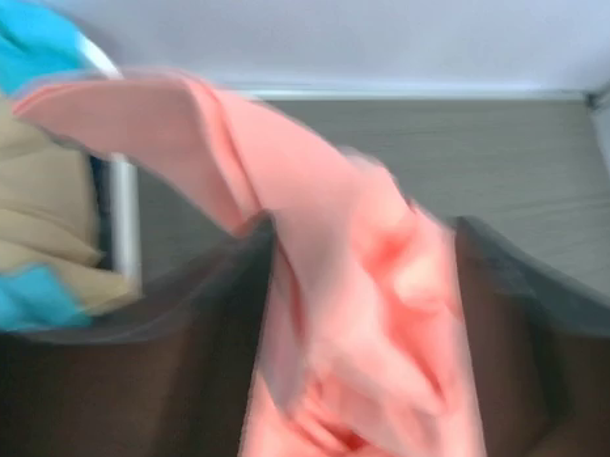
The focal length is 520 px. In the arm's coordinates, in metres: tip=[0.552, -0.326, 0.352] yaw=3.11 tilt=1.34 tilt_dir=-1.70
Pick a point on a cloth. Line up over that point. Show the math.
Cloth: at (16, 42)
Spot straight below the gripper: (211, 338)
Error right in the image ≈ -0.168 m
Error up in the image ≈ 0.176 m
Image right, in the arm's axes = (cos(yaw), sin(yaw)) = (cos(3.11), sin(3.11)) = (-1.000, 0.032)
Image up, in the arm's axes = (-sin(yaw), cos(yaw)) = (-0.032, -1.000)
Move = error right × image right + error up × image up = -0.168 × (-1.000, 0.032) + 0.176 × (-0.032, -1.000) = (0.162, -0.181) m
Target = tip + move = (0.552, -0.326) + (0.162, -0.181) = (0.714, -0.507) m
Distance to move = √(0.162² + (-0.181)²) = 0.243 m
Lined up already (within 0.02 m)? 0.243 ≥ 0.02, so no
